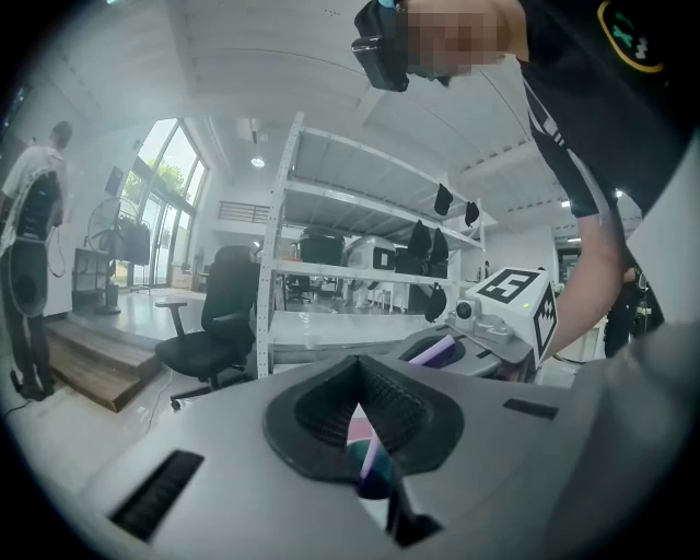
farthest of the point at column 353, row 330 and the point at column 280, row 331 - The point at column 353, row 330
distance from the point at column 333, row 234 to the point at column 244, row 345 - 35 inches
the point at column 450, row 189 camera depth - 50 inches
